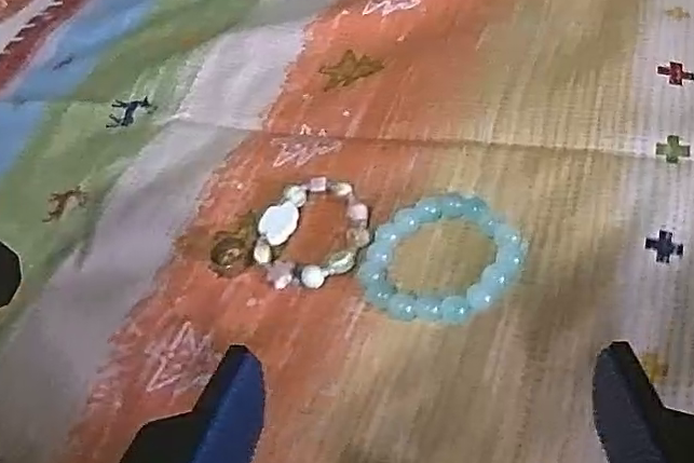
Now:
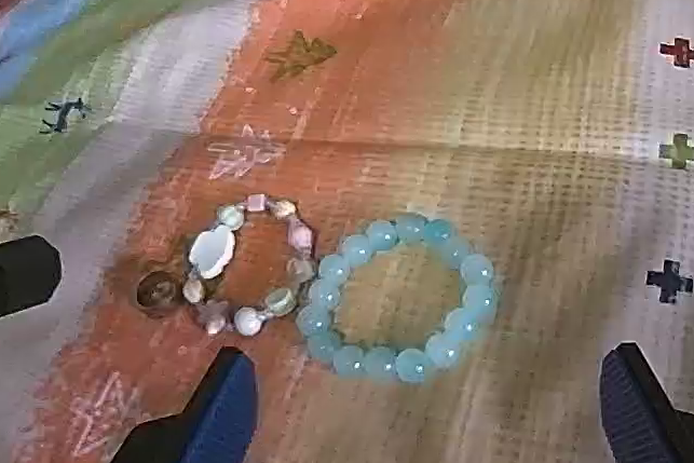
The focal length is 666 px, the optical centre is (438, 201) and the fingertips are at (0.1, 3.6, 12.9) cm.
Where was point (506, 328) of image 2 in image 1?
[532, 281]
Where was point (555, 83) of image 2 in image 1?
[570, 94]
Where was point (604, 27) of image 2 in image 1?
[612, 50]
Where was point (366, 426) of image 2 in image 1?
[415, 357]
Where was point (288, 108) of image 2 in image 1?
[341, 111]
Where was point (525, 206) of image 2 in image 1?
[546, 188]
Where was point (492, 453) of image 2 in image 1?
[521, 377]
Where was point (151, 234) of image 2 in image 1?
[221, 210]
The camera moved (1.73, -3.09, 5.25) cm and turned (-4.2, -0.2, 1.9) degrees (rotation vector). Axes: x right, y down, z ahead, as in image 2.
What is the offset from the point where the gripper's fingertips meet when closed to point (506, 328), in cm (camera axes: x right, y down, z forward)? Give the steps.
Same point in image 1: (532, 281)
Lens distortion: small
With the camera's turn undone = (532, 281) rotated by (4.2, 0.2, -1.9) degrees = (536, 229)
Shift in y = 229 - 328 = -99 px
Pixels from centre = 229 - 201 = 28 px
Depth = (focal length · move down - pixels from centre · move ahead) / shift = (666 · (-3.09) - 28 · 5.25) / (-99) = (-2057.94 - 147) / (-99) = -2204.94 / (-99) = 22.3 cm
Right of the camera = (x - centre x) · depth / focal length = (506 - 438) · 22.3 / 666 = 2.3 cm
Down from the camera = (y - centre y) · depth / focal length = (328 - 201) · 22.3 / 666 = 4.3 cm
Offset = (right, down, depth) - fingertips = (2.3, 4.3, 22.3) - (0.1, 3.6, 12.9) = (2.2, 0.7, 9.4) cm
Is that point where the fingertips would close? no
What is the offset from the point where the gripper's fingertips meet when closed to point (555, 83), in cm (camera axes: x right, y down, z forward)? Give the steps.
Same point in image 1: (570, 94)
Lens distortion: small
With the camera's turn undone = (570, 94) rotated by (4.2, 0.2, -1.9) degrees = (570, 39)
Shift in y = 39 - 83 = -44 px
Pixels from centre = 39 - 201 = -162 px
Depth = (focal length · move down - pixels from centre · move ahead) / shift = (666 · (-3.09) - (-162) · 5.25) / (-44) = (-2057.94 - (-850.5)) / (-44) = -1207.44 / (-44) = 27.4 cm
Right of the camera = (x - centre x) · depth / focal length = (555 - 438) · 27.4 / 666 = 4.8 cm
Down from the camera = (y - centre y) · depth / focal length = (83 - 201) · 27.4 / 666 = -4.9 cm
Offset = (right, down, depth) - fingertips = (4.8, -4.9, 27.4) - (0.1, 3.6, 12.9) = (4.7, -8.5, 14.5) cm
Is that point where the fingertips would close? no
